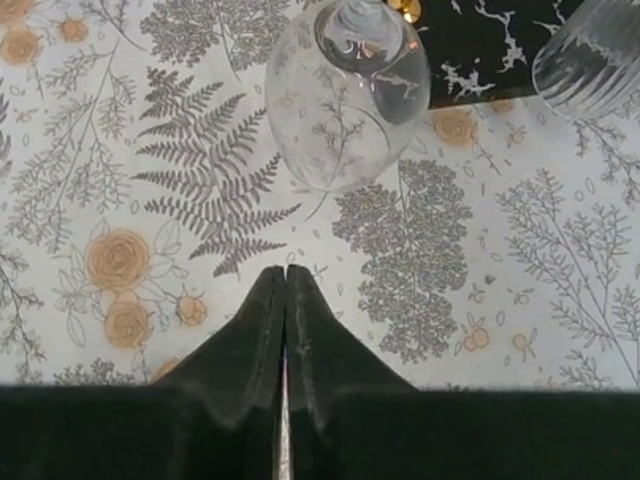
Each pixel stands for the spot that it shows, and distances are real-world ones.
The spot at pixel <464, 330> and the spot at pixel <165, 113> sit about 24.0 centimeters from each other.
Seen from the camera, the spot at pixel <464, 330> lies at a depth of 38.8 centimeters.
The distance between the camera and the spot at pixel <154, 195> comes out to 39.8 centimeters.
